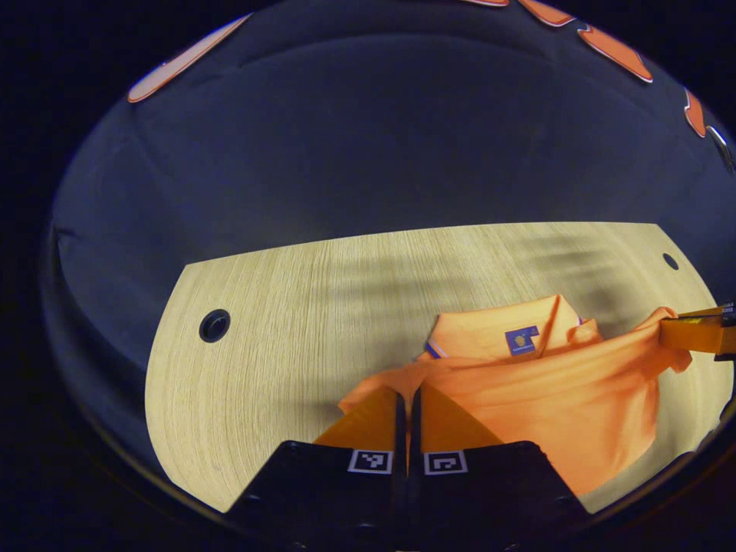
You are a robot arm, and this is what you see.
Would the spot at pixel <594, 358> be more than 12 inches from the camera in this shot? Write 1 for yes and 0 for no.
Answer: 0
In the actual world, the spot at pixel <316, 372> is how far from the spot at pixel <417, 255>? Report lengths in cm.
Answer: 22.0 centimetres
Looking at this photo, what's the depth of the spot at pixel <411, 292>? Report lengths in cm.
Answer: 30.0 centimetres
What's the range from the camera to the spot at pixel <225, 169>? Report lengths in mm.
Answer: 246 millimetres
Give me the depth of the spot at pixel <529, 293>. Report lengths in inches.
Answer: 10.1 inches
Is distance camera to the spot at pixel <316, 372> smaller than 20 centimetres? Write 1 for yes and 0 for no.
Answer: 0
